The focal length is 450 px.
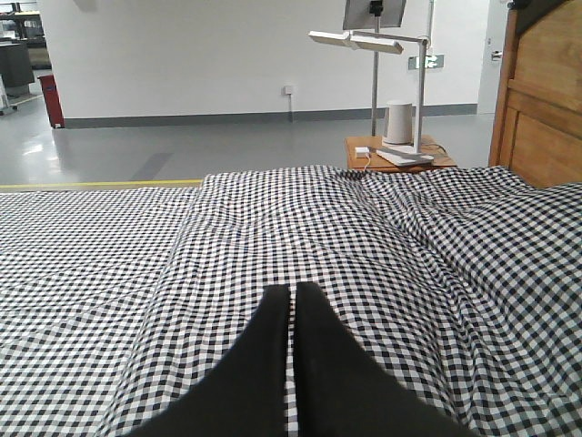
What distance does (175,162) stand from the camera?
3.611 metres

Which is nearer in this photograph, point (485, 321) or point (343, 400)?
point (343, 400)

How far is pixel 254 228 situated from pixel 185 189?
57.2cm

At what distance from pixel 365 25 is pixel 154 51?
3.026 m

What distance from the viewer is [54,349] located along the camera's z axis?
838mm

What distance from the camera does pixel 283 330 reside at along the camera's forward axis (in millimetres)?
103

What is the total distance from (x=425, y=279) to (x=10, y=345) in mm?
809

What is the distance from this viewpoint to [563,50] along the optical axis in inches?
45.19

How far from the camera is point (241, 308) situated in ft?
2.583

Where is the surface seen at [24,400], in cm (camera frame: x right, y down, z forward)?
(-42.8, 31.0, 72.0)

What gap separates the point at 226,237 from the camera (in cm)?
106.4

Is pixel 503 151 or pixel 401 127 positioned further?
pixel 401 127

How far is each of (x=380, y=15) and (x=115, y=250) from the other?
5.362 ft

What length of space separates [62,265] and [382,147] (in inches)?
50.64

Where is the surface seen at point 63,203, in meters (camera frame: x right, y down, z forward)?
(-0.767, -0.005, 1.511)

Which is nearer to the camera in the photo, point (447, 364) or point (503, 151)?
point (447, 364)

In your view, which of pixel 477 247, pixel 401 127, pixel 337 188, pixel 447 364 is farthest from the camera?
pixel 401 127

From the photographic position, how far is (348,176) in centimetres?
143.4

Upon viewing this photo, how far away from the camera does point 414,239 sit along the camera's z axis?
3.549ft

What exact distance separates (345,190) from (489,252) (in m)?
0.486

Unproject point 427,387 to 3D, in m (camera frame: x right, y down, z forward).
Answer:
(0.178, 0.242, 0.606)

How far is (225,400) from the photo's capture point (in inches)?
3.02

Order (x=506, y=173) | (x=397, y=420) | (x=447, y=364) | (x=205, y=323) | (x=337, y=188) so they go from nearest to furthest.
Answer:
(x=397, y=420), (x=447, y=364), (x=205, y=323), (x=337, y=188), (x=506, y=173)
